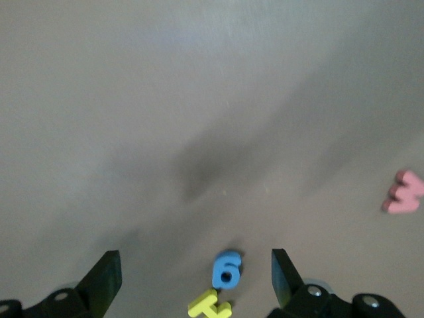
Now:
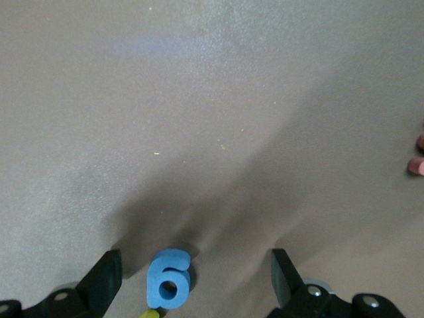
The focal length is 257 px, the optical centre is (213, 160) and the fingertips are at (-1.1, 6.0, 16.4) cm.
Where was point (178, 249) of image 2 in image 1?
[233, 251]
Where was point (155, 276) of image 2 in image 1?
[219, 268]
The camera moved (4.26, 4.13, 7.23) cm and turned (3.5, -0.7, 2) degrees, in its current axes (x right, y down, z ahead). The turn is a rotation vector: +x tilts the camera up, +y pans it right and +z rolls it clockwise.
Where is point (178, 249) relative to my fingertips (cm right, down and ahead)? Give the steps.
Match in image 1: (233, 251)
Lens distortion: small
Without the rotation = (233, 251) rotated by (-3.5, 0.7, -2) degrees = (240, 268)
Shift in x = 240 - 178 = 62 px
Pixels from centre = 240 - 213 = 27 px
Depth = (focal length × move right - pixels from centre × move ahead) / shift = (257 × 4.26 - 27 × 7.23) / 62 = (1094.82 - 195.21) / 62 = 899.61 / 62 = 14.5 cm
Right of the camera = (x - centre x) × depth / focal length = (178 - 213) × 14.5 / 257 = -2.0 cm
Down from the camera = (y - centre y) × depth / focal length = (249 - 160) × 14.5 / 257 = 5.0 cm
From the fingertips = (right, down, depth) - fingertips = (-2.0, 5.0, 14.5) - (-1.1, 6.0, 16.4) = (-0.9, -1.0, -1.9) cm
If I closed now, would that point be between the fingertips? maybe
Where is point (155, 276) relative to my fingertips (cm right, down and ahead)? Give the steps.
Match in image 1: (219, 268)
Lens distortion: small
Without the rotation = (219, 268) rotated by (-3.5, 0.7, -2) degrees = (227, 287)
Shift in x = 227 - 155 = 72 px
Pixels from centre = 227 - 213 = 14 px
Depth = (focal length × move right - pixels from centre × move ahead) / shift = (257 × 4.26 - 14 × 7.23) / 72 = (1094.82 - 101.22) / 72 = 993.6 / 72 = 13.8 cm
Right of the camera = (x - centre x) × depth / focal length = (155 - 213) × 13.8 / 257 = -3.1 cm
Down from the camera = (y - centre y) × depth / focal length = (276 - 160) × 13.8 / 257 = 6.2 cm
From the fingertips = (right, down, depth) - fingertips = (-3.1, 6.2, 13.8) - (-1.1, 6.0, 16.4) = (-2.0, 0.2, -2.6) cm
If I closed now, would that point be between the fingertips? maybe
